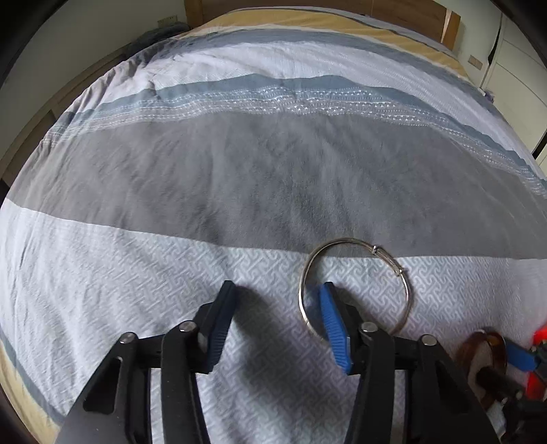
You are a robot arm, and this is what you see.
Which has the larger distance to the camera, point (275, 300) or point (408, 170)? Tell me briefly.
Answer: point (408, 170)
Which is nearer in depth, the striped duvet at (239, 178) or point (382, 319)? Tell me briefly.
Answer: Point (382, 319), by the look of it.
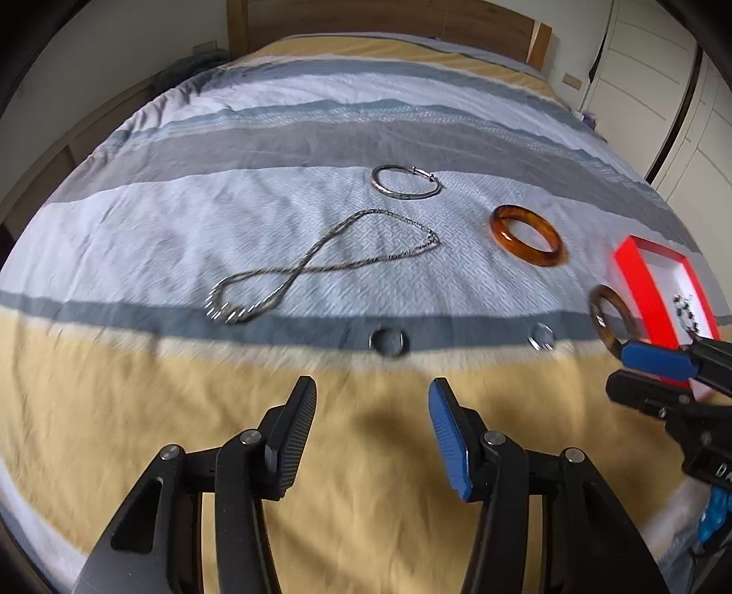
Which has the larger distance to the camera, point (182, 165) or point (548, 466)? Tell me briefly.
Answer: point (182, 165)
